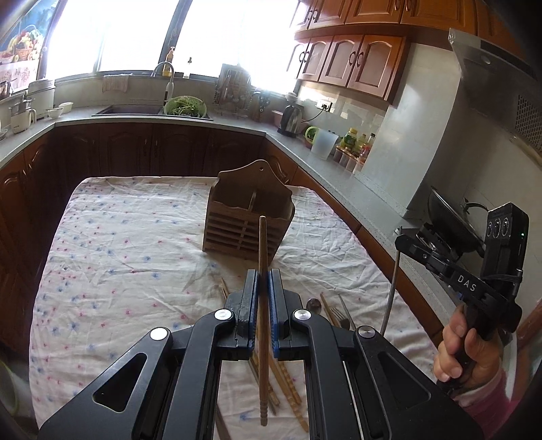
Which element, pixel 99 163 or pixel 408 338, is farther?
pixel 99 163

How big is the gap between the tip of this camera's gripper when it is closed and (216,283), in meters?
0.246

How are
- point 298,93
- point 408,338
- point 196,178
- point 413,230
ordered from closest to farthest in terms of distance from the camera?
1. point 408,338
2. point 196,178
3. point 413,230
4. point 298,93

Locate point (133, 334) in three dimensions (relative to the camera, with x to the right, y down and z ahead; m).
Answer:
(-0.181, 0.160, 0.226)

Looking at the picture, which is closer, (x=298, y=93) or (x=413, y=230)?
(x=413, y=230)

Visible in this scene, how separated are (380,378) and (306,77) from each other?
5.699 feet

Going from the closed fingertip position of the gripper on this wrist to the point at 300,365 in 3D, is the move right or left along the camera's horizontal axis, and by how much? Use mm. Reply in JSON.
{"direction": "right", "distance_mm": 63}

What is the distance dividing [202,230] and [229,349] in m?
0.410

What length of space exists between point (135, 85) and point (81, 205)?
1.410 metres

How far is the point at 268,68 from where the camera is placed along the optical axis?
1.627 metres

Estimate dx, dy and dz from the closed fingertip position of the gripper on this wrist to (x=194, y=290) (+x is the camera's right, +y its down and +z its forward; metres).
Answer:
(-0.111, 0.080, 0.196)

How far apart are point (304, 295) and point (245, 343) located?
35.1 cm

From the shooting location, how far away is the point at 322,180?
2.751ft

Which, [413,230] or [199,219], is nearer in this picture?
[199,219]

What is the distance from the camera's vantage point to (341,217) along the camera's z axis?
2.499 ft

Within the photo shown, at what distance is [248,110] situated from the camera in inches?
60.49

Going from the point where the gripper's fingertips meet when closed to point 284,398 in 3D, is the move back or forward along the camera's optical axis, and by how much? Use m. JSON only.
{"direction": "forward", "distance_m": 0.083}

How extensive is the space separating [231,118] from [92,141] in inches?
39.01

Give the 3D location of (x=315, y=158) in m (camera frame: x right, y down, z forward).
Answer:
(0.303, -0.348, 1.085)

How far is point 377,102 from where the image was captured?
0.954 meters

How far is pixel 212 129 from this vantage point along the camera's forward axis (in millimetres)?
1167

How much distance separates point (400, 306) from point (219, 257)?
0.463 metres

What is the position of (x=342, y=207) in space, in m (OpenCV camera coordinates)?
(0.313, -0.055, 0.759)

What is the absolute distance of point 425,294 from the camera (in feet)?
1.384

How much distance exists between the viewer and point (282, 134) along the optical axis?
1.405 m

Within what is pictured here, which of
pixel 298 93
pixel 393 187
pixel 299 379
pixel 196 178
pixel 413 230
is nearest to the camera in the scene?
pixel 299 379

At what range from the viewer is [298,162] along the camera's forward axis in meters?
0.987
